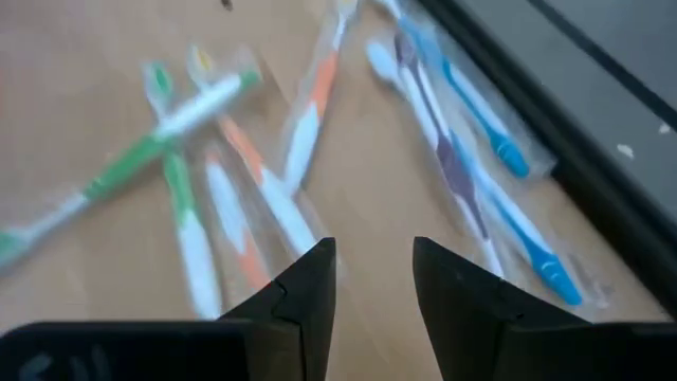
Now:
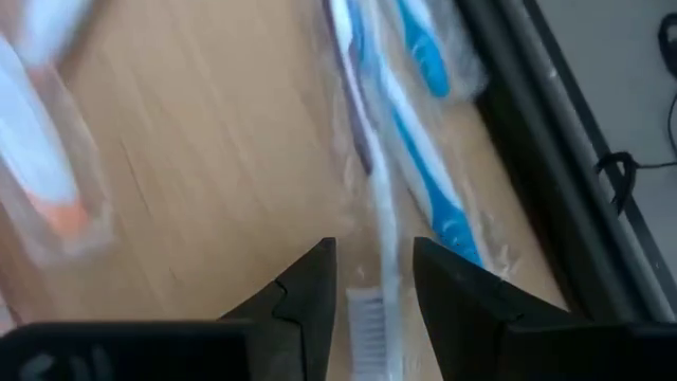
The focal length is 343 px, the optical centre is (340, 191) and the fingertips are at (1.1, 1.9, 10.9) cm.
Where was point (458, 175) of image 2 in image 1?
[545, 228]
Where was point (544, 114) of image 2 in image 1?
[605, 176]
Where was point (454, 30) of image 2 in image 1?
[524, 132]
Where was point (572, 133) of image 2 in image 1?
[633, 188]
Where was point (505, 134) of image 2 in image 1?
[580, 194]
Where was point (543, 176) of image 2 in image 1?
[616, 222]
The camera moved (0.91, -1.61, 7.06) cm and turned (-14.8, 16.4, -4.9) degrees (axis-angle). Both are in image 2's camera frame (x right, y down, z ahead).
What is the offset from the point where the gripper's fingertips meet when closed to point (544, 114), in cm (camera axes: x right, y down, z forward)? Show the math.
In image 1: (605, 176)
Lens distortion: small
Corrected for the turn = (605, 176) rotated by (14.8, -16.4, 4.9) degrees = (483, 110)
Parallax in x = 483 − 544 = -61 px
Pixels from centre = 483 − 340 = 143 px
Depth = (focal length × move right − pixels from centre × move ahead) / parallax = (343 × 0.91 − 143 × 7.06) / (-61) = (312.13 − 1009.58) / (-61) = -697.45 / (-61) = 11.4 cm
Right of the camera = (x − centre x) × depth / focal length = (544 − 340) × 11.4 / 343 = 6.8 cm
Down from the camera = (y − centre y) × depth / focal length = (114 − 191) × 11.4 / 343 = -2.6 cm
From the fingertips = (right, down, depth) − fingertips = (6.8, -2.6, 11.4) − (1.1, 1.9, 10.9) = (5.7, -4.5, 0.5) cm
Between the fingers? no
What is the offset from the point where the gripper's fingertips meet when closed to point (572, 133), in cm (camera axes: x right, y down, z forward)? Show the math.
In image 1: (633, 188)
Lens distortion: small
Corrected for the turn = (633, 188) rotated by (14.8, -16.4, 4.9) degrees = (501, 123)
Parallax in x = 501 − 572 = -71 px
Pixels from centre = 501 − 340 = 161 px
Depth = (focal length × move right − pixels from centre × move ahead) / parallax = (343 × 0.91 − 161 × 7.06) / (-71) = (312.13 − 1136.66) / (-71) = -824.53 / (-71) = 11.6 cm
Right of the camera = (x − centre x) × depth / focal length = (572 − 340) × 11.6 / 343 = 7.8 cm
Down from the camera = (y − centre y) × depth / focal length = (133 − 191) × 11.6 / 343 = -2.0 cm
From the fingertips = (right, down, depth) − fingertips = (7.8, -2.0, 11.6) − (1.1, 1.9, 10.9) = (6.7, -3.9, 0.7) cm
Between the fingers? no
